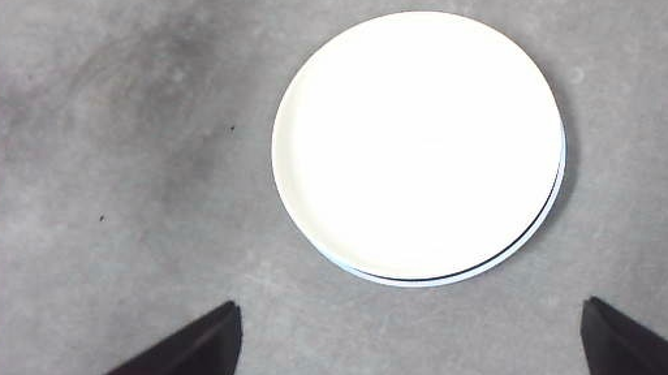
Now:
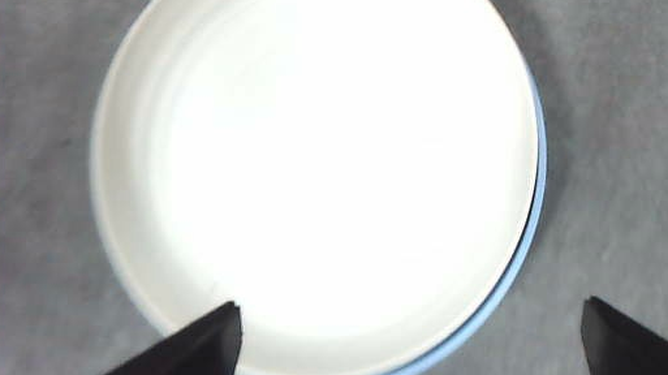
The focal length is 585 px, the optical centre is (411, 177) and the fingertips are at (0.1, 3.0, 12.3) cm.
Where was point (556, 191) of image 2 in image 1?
[567, 194]
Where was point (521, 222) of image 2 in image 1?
[540, 205]
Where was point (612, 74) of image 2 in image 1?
[609, 130]
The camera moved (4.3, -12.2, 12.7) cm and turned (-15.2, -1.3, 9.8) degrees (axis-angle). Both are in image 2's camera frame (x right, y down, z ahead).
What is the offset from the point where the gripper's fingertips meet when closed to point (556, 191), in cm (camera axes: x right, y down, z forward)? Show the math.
Match in image 1: (567, 194)
Lens distortion: small
With the camera's turn undone = (567, 194) rotated by (15.2, 1.3, -9.8) degrees = (574, 7)
Parallax in y = 7 - 191 = -184 px
Pixels from centre = 7 - 177 = -170 px
Depth = (focal length * move down - pixels from centre * move ahead) / parallax = (585 * (-12.2) - (-170) * 12.7) / (-184) = (-7137 - (-2159)) / (-184) = -4978 / (-184) = 27.1 cm
Right of the camera = (x - centre x) * depth / focal length = (556 - 411) * 27.1 / 585 = 6.7 cm
Down from the camera = (y - centre y) * depth / focal length = (191 - 177) * 27.1 / 585 = 0.6 cm
Offset = (right, down, depth) - fingertips = (6.7, 0.6, 27.1) - (0.1, 3.0, 12.3) = (6.6, -2.4, 14.8) cm
Between the fingers? no
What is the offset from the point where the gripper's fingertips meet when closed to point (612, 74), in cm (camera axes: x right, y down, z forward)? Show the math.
Match in image 1: (609, 130)
Lens distortion: small
With the camera's turn undone = (609, 130) rotated by (15.2, 1.3, -9.8) degrees = (612, -72)
Parallax in y = -72 - 74 = -146 px
Pixels from centre = -72 - 177 = -249 px
Depth = (focal length * move down - pixels from centre * move ahead) / parallax = (585 * (-12.2) - (-249) * 12.7) / (-146) = (-7137 - (-3162.3)) / (-146) = -3974.7 / (-146) = 27.2 cm
Right of the camera = (x - centre x) * depth / focal length = (612 - 411) * 27.2 / 585 = 9.3 cm
Down from the camera = (y - centre y) * depth / focal length = (74 - 177) * 27.2 / 585 = -4.8 cm
Offset = (right, down, depth) - fingertips = (9.3, -4.8, 27.2) - (0.1, 3.0, 12.3) = (9.2, -7.8, 14.9) cm
Between the fingers? no
